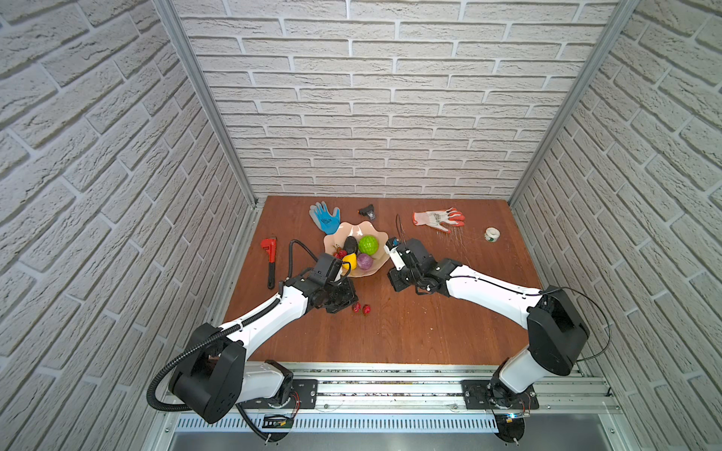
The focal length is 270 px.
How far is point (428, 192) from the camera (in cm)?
125.7
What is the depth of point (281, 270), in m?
1.01
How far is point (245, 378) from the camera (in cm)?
45.6
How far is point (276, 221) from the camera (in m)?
1.16
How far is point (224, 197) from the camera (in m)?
1.04
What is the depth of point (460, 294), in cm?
60.1
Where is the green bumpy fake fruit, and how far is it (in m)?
(368, 245), 0.994 m
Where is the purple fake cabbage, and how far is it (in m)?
(364, 261), 0.967 m
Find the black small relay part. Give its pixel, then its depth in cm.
(369, 211), 118.7 cm
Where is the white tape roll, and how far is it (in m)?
(492, 234), 1.105 m
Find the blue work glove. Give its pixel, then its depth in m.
(328, 223), 1.144 m
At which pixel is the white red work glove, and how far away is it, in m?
(439, 219), 1.177 m
